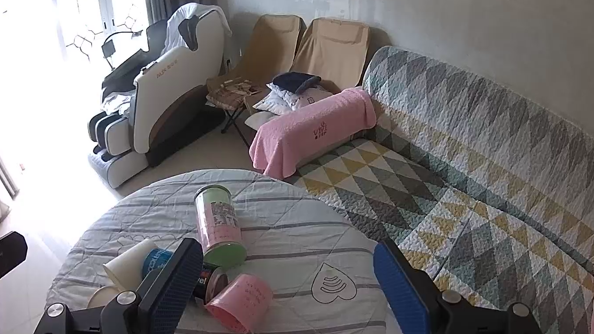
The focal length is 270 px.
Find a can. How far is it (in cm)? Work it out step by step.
Location: (219, 229)
Endpoints: (198, 232), (238, 222)
Size in pixels = √((238 - 198)² + (232 - 222)²) = 41 px
Actual size ≈ 6.1 cm
Depth = focal length × actual size / size in pixels = 270 × 6.1 / 41 = 40.2 cm
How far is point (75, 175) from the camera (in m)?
1.818
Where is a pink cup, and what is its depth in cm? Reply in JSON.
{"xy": [243, 301], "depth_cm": 29.0}
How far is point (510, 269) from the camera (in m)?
0.638
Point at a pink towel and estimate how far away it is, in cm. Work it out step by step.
Location: (300, 134)
Endpoints: (299, 108), (321, 149)
Size in pixels = √((321 - 299)² + (149 - 108)²) = 47 px
Actual size ≈ 19.0 cm
Depth = focal length × actual size / size in pixels = 270 × 19.0 / 47 = 109.1 cm
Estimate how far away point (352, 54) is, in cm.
136.5
